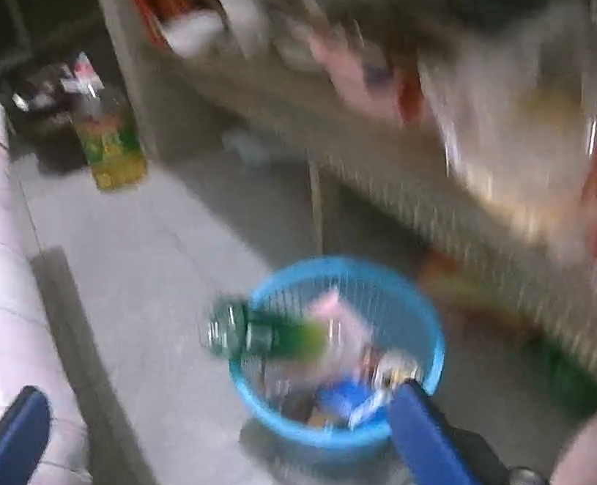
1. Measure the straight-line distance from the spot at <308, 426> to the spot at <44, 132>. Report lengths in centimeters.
That's roughly 108.9 cm.
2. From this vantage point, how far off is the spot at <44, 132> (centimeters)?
Estimated at 111.7 cm.
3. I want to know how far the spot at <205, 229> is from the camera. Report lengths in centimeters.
Approximately 100.4 cm.
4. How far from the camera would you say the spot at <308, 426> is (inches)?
21.0 in or so.
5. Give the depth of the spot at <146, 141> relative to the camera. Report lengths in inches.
I'd estimate 46.1 in.
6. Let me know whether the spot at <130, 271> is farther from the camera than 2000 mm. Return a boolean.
false
